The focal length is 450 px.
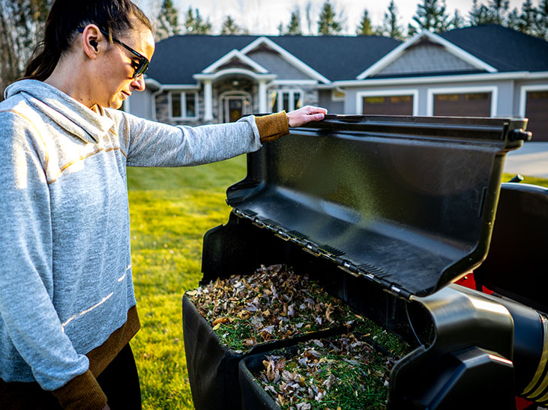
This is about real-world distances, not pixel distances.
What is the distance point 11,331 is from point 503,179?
9.38 metres

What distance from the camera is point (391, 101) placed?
20.3 meters

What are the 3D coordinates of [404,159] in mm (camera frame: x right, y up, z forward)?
(420, 146, 1464)

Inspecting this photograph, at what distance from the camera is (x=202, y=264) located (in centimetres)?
240

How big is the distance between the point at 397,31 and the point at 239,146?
54260 millimetres

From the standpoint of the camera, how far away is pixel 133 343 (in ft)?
11.2

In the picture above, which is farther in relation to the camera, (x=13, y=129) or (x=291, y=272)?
(x=291, y=272)

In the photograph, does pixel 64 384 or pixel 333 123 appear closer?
pixel 64 384

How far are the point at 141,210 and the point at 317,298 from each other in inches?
235

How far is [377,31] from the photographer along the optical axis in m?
51.0

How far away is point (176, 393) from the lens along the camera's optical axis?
2.84m

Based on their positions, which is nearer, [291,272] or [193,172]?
[291,272]

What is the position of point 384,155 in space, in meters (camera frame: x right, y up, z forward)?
(0.38, 0.17, 1.57)

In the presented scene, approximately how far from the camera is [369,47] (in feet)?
87.7

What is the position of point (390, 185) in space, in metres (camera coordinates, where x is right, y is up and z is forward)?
(0.40, 0.07, 1.54)

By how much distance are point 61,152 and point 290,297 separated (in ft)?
4.17

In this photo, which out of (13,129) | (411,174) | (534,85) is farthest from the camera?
(534,85)

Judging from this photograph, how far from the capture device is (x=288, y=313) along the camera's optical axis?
2.10 m

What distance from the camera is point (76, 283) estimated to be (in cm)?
141

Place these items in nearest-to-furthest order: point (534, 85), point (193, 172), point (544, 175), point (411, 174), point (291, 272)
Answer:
point (411, 174) < point (291, 272) < point (544, 175) < point (193, 172) < point (534, 85)

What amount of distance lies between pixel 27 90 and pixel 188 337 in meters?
1.35

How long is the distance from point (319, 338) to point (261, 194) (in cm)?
81

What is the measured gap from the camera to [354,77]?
20.8 meters
